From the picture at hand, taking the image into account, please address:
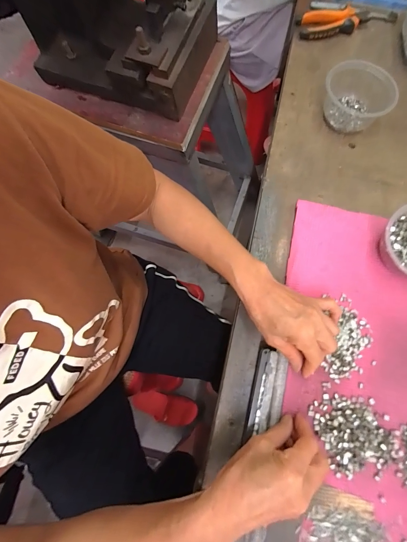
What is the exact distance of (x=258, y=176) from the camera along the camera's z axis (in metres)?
1.155

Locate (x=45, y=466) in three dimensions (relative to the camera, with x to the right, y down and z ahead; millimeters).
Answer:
(-263, 329, 513)

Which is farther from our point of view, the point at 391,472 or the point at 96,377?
the point at 96,377

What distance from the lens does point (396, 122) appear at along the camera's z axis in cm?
42.1

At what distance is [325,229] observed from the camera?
377 millimetres

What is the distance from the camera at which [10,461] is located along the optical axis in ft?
0.952

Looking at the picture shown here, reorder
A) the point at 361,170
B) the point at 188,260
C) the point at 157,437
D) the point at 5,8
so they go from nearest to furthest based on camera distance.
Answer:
the point at 361,170 → the point at 5,8 → the point at 157,437 → the point at 188,260

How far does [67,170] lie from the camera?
0.243m

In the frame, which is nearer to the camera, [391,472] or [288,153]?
[391,472]

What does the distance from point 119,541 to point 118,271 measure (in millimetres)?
328

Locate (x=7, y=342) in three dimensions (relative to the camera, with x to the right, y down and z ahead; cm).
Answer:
(-16.6, 6.0, 25.5)

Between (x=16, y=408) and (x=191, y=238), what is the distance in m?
0.246

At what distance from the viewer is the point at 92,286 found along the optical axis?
0.323m

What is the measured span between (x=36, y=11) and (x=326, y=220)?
0.591 meters

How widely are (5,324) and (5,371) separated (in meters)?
0.049

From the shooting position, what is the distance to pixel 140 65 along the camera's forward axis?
0.421 metres

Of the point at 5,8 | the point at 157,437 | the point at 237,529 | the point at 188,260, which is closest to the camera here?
the point at 237,529

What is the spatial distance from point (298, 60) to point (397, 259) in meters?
0.431

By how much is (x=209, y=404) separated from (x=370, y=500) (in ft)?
2.483

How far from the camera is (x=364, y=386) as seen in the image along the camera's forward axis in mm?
331

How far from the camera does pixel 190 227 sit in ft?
1.130

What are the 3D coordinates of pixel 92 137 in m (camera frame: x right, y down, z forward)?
(-0.111, -0.139, 0.272)

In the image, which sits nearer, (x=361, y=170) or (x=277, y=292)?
(x=277, y=292)
